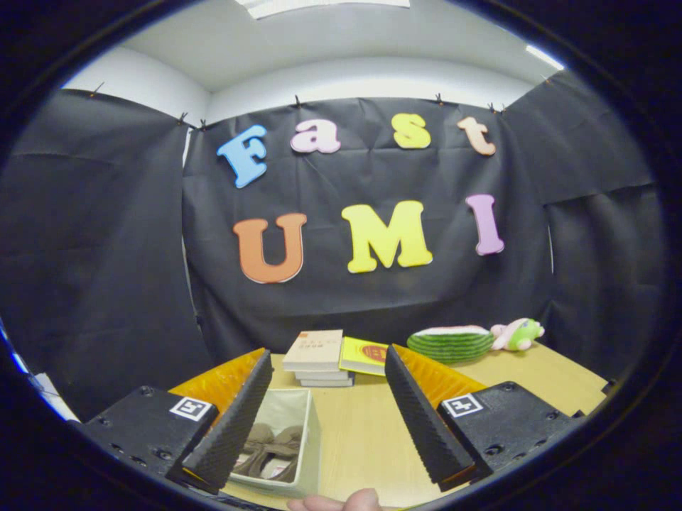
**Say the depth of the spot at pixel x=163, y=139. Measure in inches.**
Approximately 31.3 in.

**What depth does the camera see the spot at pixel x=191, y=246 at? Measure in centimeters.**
Approximately 96.6 cm.

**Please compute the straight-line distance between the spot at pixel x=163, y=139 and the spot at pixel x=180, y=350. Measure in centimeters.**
Approximately 122.9 cm.

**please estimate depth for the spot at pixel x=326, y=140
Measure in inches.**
Approximately 39.2 in.

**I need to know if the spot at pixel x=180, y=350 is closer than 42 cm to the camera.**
No.

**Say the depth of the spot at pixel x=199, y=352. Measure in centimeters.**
Approximately 87.8 cm.

